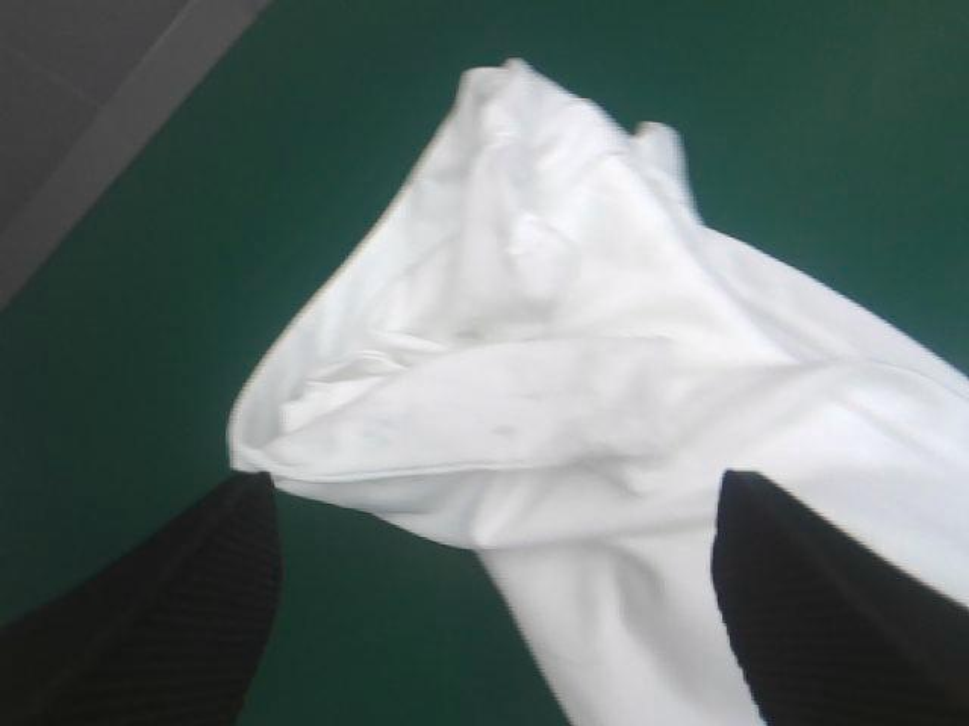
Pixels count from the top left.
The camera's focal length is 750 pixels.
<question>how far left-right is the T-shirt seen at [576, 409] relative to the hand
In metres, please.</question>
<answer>right 0.033</answer>
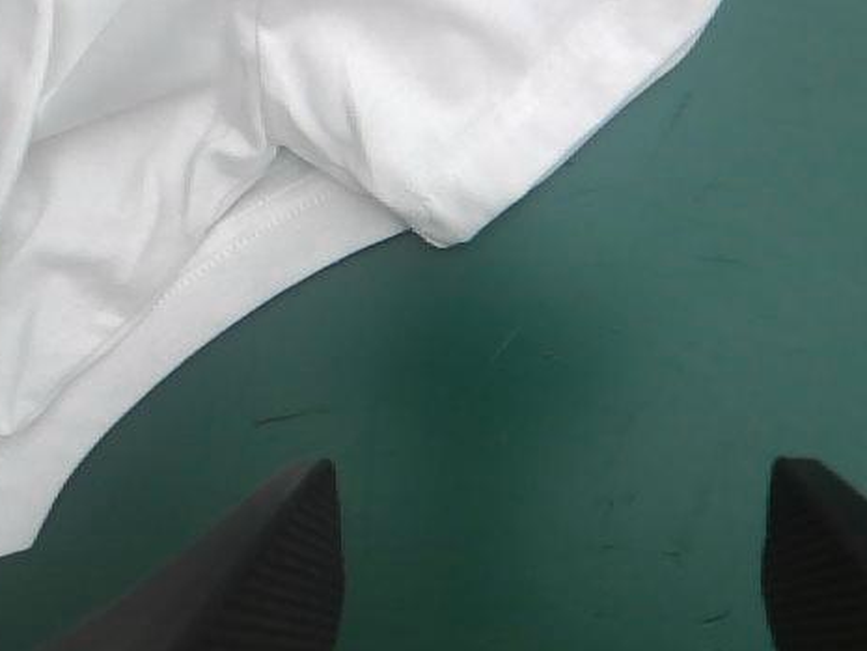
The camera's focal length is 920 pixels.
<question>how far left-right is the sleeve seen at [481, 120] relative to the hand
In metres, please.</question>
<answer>left 0.017</answer>
